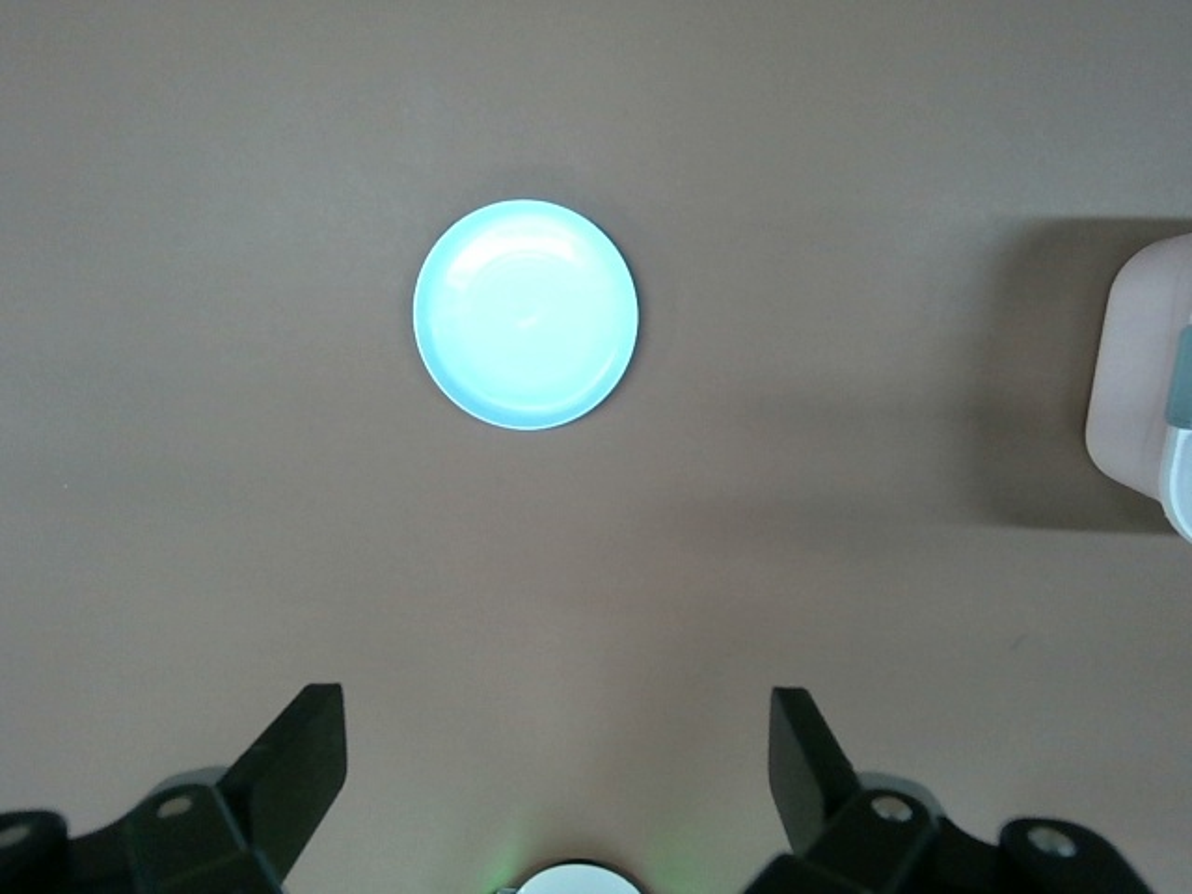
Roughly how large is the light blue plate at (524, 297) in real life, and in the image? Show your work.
True size ~ 18.5 cm
Edge pixels: (526, 200), (526, 429)
Apparent size = 429 - 200 = 229 px
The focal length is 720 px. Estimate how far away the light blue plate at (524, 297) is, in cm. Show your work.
Distance from the camera = focal length * true size / apparent size = 720 * 18.5 / 229 = 58.2 cm
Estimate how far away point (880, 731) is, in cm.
66.9
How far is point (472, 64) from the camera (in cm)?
56.7
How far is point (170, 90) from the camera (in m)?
0.58
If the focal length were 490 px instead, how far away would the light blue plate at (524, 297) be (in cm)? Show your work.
Distance from the camera = focal length * true size / apparent size = 490 * 18.5 / 229 = 39.6 cm
